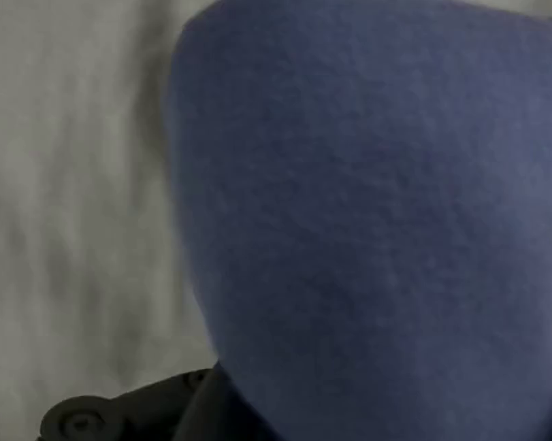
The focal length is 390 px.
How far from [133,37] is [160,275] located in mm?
60

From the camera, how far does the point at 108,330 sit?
0.11 meters

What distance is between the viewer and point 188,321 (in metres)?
0.12

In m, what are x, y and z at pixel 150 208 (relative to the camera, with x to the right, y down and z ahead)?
(-0.032, -0.002, 0.099)

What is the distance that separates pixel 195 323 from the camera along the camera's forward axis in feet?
0.38

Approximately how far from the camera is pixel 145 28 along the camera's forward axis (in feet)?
0.27

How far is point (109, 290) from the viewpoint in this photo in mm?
102

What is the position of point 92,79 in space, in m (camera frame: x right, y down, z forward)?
(-0.044, -0.028, 0.082)

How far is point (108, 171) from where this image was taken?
92 mm

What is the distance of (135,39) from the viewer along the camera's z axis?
0.08 m

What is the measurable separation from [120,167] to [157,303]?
0.04m

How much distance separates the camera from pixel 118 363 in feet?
0.36

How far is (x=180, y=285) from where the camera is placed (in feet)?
0.36

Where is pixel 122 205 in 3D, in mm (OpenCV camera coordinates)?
(-39, -2, 96)
